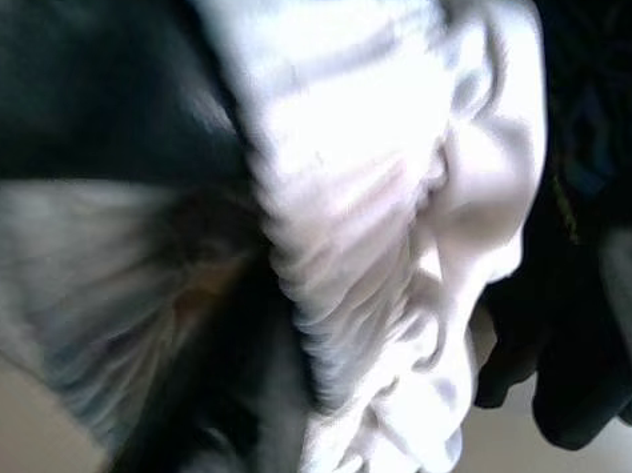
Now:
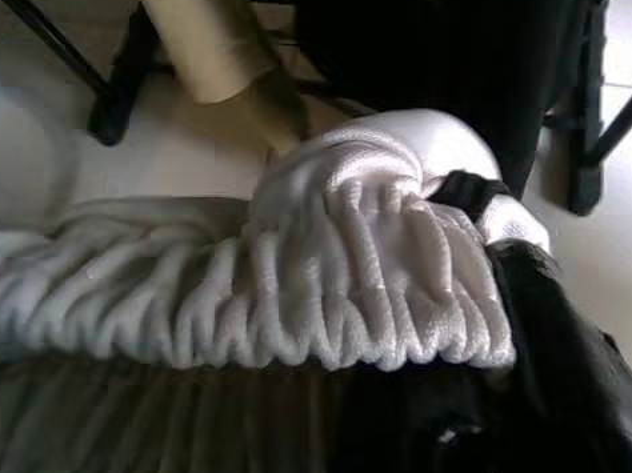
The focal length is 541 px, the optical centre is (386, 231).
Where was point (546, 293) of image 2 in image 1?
on the gripper
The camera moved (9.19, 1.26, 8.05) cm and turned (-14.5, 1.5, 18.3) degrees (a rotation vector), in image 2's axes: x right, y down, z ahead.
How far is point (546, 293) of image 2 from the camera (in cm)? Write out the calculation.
Same point in image 1: it moves with the camera, so can't triangulate
Estimated depth ~ 6.8 cm
